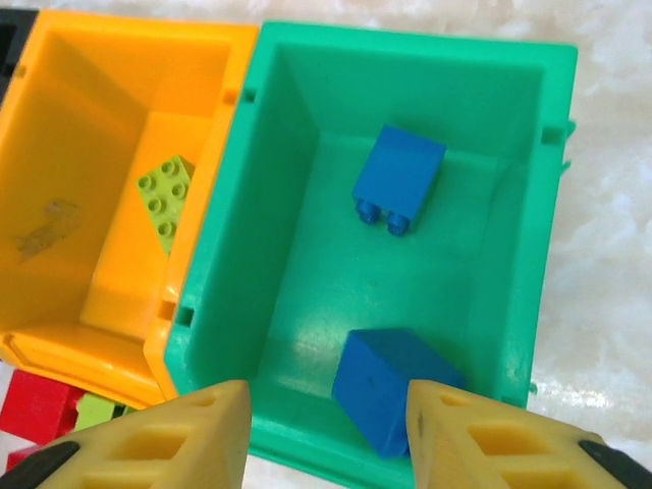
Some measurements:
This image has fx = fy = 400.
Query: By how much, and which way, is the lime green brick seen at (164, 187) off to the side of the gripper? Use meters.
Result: 0.091 m left.
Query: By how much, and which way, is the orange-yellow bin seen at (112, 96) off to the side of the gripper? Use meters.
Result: 0.124 m left.
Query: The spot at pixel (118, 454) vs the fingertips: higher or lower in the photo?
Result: Lower.
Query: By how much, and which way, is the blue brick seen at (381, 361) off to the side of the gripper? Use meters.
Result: 0.020 m right.
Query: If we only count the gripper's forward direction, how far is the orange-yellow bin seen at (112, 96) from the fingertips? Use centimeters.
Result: 17.9 cm.
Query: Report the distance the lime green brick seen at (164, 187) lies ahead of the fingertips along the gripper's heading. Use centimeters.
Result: 15.0 cm.
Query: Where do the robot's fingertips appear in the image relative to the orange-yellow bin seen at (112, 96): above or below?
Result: Below.
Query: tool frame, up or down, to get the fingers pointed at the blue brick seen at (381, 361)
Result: Down.
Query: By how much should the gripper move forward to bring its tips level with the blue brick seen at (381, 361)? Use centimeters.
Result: 4.6 cm.
